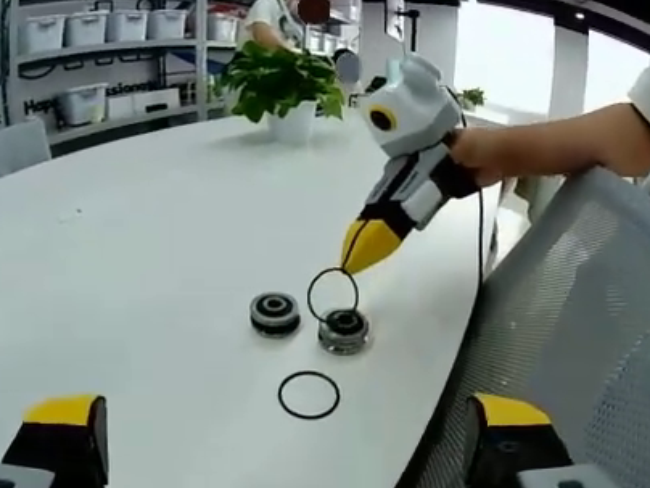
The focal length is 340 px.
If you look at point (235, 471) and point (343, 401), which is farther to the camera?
point (343, 401)

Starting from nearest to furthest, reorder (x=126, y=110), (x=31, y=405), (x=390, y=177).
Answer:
(x=31, y=405) → (x=390, y=177) → (x=126, y=110)

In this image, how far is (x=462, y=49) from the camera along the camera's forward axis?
4.584m

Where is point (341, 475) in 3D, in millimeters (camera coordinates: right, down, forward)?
(13, 142, 174)

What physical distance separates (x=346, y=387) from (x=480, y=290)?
9.22 inches

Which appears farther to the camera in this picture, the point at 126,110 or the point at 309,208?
the point at 126,110

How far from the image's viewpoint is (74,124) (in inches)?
68.24

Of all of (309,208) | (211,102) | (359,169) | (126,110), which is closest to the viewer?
(309,208)

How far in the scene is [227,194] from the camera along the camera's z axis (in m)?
0.567

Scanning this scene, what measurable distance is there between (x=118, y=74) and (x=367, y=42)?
13.830 feet

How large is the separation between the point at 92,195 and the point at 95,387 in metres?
0.483

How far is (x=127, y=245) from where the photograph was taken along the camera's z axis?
1.283ft

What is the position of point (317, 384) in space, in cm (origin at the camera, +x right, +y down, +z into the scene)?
(-0.4, 10.5, 24.0)

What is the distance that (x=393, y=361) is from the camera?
264 millimetres

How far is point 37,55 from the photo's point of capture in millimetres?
1200

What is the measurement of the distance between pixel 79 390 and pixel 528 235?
18.36 inches

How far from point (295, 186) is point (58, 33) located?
6.514ft

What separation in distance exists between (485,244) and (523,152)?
0.202m

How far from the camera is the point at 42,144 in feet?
2.694

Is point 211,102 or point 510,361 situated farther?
point 211,102

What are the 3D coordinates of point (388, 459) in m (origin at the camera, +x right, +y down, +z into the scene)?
(0.043, 0.138, 0.185)

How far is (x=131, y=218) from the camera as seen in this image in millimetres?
460

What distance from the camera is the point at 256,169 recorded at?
27.61 inches
